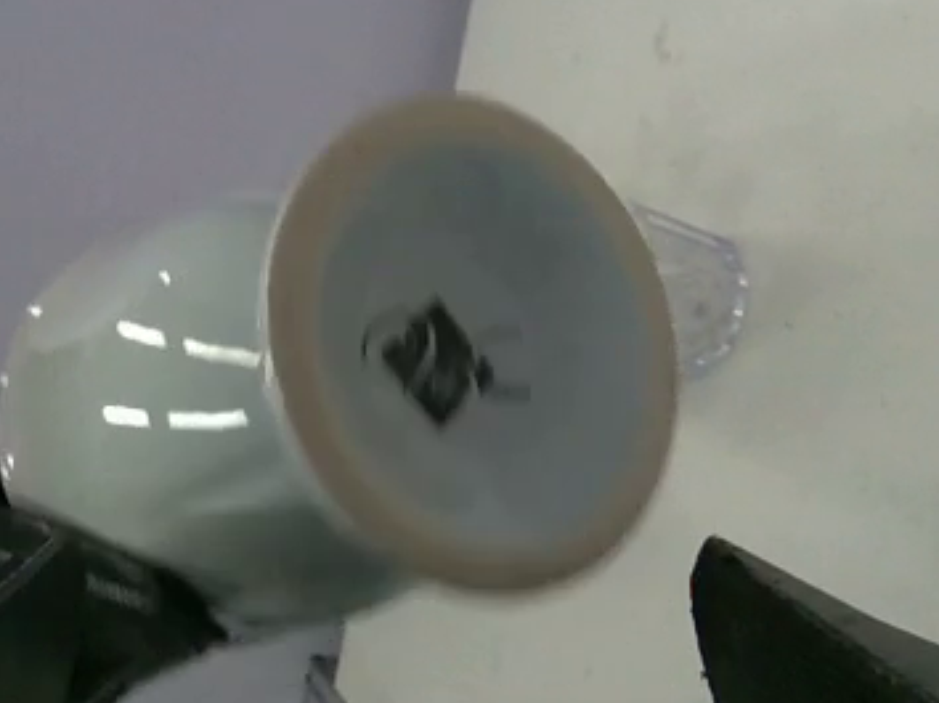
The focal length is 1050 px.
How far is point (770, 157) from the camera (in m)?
0.44
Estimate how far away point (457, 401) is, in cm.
13.8
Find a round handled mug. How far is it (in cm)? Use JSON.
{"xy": [375, 380], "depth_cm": 12.9}
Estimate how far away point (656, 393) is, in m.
0.14
